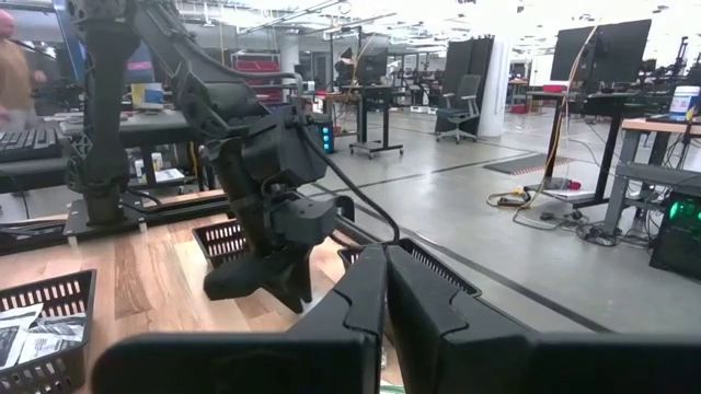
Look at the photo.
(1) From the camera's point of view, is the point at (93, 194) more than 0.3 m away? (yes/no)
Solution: yes
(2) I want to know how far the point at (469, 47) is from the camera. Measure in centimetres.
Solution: It's roughly 453.7 cm from the lens.
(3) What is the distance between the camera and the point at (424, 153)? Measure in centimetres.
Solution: About 463.9 cm.
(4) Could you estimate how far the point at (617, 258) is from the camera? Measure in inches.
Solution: 80.7 in or so.
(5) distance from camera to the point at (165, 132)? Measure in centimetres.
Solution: The camera is 116.5 cm from the point at (165, 132).
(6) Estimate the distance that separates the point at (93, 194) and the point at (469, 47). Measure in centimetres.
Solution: That's roughly 480.7 cm.
